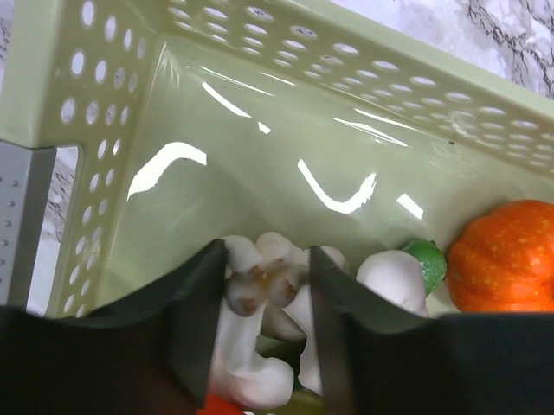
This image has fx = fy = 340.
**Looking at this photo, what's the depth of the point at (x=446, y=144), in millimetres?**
About 192 millimetres

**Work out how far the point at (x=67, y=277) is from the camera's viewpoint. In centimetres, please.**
About 14.8 centimetres

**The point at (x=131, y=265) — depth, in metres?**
About 0.188 metres

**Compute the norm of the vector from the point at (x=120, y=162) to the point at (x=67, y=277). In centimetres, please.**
About 5.9 centimetres

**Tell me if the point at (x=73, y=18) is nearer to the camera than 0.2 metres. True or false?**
True

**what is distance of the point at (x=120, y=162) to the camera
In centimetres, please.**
About 16.7 centimetres

